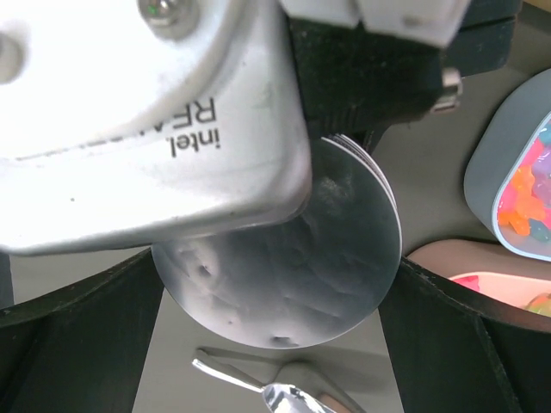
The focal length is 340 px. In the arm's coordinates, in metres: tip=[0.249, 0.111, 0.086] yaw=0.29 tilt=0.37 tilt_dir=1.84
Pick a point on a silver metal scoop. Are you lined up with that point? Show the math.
Silver metal scoop: pixel (295, 283)
Where the gripper would land: (267, 255)
Error right in the image ≈ 0.011 m
Error up in the image ≈ 0.011 m, after correcting for the viewing angle (in raw pixels, the point is below the landing spot)
Image right, in the arm's axes = (cos(yaw), sin(yaw)) = (cos(0.29), sin(0.29)) = (0.958, 0.286)
Image up, in the arm's axes = (-sin(yaw), cos(yaw)) = (-0.286, 0.958)
Move = error right × image right + error up × image up = 0.011 × (0.958, 0.286) + 0.011 × (-0.286, 0.958) = (0.007, 0.014) m
New position = tip + move = (0.249, 0.111) + (0.007, 0.014) = (0.256, 0.125) m
Distance to move = √(0.007² + 0.014²) = 0.016 m
Lined up (within 0.02 m)? 0.016 < 0.02, so yes
